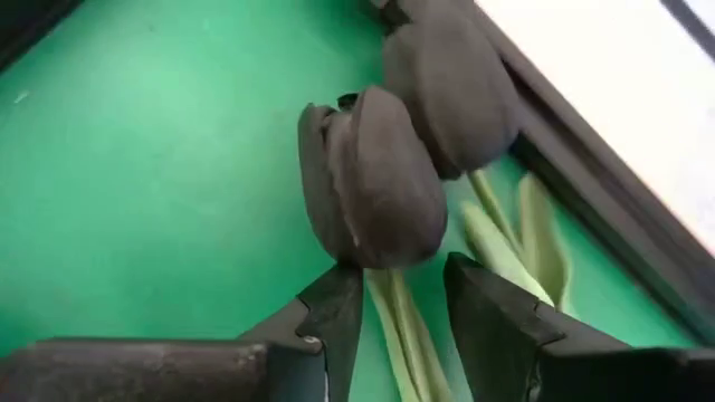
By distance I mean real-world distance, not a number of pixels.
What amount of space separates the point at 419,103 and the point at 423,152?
0.53 inches

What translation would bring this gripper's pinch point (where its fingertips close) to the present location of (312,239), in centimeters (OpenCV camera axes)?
(-2.6, -0.8, 0.9)

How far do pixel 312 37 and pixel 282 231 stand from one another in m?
0.065

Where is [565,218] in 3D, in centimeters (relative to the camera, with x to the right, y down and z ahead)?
(7.5, 0.5, 13.2)

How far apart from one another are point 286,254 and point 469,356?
0.204ft

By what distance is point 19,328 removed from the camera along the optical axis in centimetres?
10.3

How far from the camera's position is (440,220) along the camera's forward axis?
95 millimetres

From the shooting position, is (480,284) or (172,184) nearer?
(480,284)

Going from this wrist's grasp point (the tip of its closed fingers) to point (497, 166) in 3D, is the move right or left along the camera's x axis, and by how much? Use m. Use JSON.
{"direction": "right", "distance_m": 0.038}

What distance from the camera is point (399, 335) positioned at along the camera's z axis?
0.116 meters

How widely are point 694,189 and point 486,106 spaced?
11.2 centimetres

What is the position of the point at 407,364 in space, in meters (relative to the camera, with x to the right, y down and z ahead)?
(0.015, 0.051, 0.116)

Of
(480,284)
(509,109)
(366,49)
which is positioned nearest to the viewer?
(480,284)

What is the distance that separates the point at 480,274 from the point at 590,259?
0.246ft

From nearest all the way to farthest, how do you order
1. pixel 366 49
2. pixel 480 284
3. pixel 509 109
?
pixel 480 284 → pixel 509 109 → pixel 366 49

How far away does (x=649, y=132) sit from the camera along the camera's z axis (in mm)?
142

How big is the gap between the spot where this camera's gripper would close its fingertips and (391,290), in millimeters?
10

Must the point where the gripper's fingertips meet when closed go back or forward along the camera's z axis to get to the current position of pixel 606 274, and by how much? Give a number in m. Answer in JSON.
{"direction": "forward", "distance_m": 0.027}

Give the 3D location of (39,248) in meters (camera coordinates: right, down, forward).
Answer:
(-0.093, 0.013, 0.104)

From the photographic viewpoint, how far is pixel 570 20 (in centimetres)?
13.6

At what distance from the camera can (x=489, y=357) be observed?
7.4 centimetres

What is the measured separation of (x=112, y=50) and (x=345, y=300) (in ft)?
0.338

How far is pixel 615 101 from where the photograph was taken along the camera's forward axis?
0.139 meters

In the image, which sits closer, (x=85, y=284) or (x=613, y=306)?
(x=85, y=284)

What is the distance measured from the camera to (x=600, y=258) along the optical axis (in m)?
0.135

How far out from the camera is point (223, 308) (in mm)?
113
